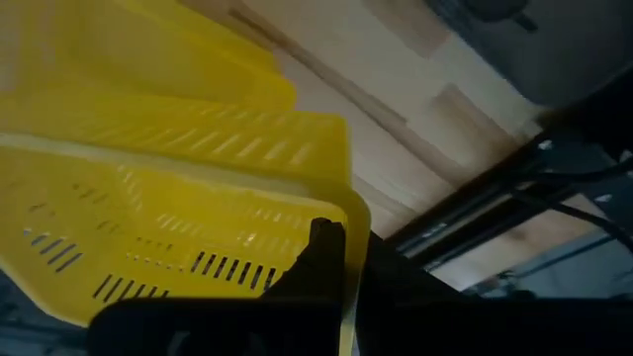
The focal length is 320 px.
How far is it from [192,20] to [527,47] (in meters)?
0.223

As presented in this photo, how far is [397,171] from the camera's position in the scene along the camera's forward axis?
0.300m

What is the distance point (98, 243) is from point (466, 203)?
31.8 centimetres

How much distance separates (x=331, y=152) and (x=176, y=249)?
0.147 m

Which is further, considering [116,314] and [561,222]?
[561,222]

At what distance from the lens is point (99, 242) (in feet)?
0.595

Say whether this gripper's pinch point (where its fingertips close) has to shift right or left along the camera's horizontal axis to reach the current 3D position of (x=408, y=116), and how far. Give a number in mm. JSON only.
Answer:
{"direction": "right", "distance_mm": 62}

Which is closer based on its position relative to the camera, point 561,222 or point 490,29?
point 490,29

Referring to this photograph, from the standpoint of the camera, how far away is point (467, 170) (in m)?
0.301

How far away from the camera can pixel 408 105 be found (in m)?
0.249

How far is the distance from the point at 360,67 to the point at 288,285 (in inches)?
7.72

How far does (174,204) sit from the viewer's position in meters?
0.200

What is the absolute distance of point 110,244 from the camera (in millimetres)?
188

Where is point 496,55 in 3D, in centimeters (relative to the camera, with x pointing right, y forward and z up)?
(12.4, 22.2, 8.8)

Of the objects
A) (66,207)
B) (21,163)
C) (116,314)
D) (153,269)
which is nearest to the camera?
(116,314)

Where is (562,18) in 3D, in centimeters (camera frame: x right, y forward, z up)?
(15.8, 20.6, 10.6)

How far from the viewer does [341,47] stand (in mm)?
216

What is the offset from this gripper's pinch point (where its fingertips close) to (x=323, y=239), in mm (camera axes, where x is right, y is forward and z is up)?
(-9, -23, 3)

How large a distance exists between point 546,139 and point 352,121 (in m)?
0.168

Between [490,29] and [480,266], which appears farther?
[480,266]

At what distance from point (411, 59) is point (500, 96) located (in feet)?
0.267

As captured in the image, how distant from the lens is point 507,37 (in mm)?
213

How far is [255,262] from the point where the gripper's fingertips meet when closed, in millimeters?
104

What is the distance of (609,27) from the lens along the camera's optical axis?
0.210 meters

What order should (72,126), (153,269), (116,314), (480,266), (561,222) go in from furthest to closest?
(480,266) > (561,222) > (153,269) > (72,126) > (116,314)

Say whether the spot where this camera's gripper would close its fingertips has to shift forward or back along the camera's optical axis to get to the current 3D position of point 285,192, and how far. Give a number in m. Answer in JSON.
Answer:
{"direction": "back", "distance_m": 0.035}

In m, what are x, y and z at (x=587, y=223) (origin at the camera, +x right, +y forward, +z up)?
(0.312, 0.367, -0.050)
